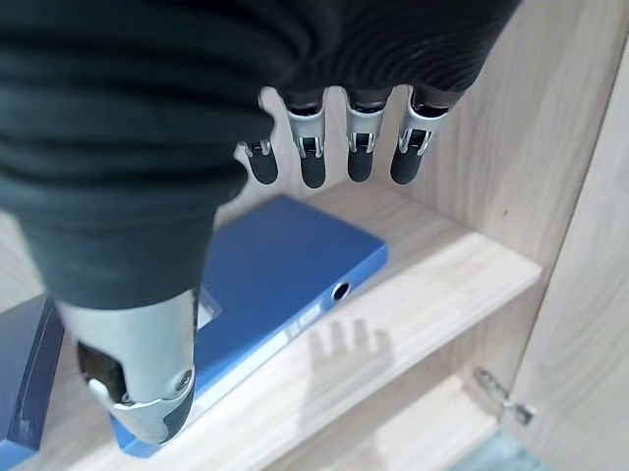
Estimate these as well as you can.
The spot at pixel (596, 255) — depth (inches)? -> The camera is 11.1 inches from the spot at pixel (596, 255).
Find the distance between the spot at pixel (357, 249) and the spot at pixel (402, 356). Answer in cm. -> Straight line: 12.4 centimeters.
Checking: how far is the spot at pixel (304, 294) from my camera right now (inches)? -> About 12.8 inches from the camera.
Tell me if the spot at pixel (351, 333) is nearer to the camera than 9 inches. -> No.
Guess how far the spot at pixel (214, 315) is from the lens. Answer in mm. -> 321 millimeters or so.
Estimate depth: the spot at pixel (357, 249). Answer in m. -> Roughly 0.357 meters.
